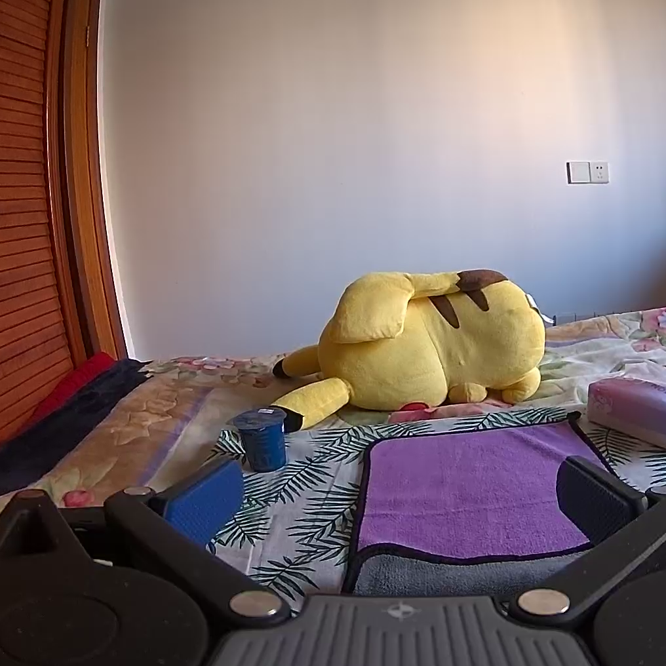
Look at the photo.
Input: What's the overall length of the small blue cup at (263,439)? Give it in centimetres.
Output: ~8.0 centimetres
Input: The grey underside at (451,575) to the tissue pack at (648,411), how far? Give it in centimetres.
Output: ~34.5 centimetres
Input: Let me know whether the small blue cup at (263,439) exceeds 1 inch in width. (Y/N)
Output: Y
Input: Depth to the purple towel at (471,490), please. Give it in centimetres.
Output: ~50.0 centimetres
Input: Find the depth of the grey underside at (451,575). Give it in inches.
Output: ~13.9 inches
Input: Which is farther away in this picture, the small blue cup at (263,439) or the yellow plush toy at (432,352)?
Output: The yellow plush toy
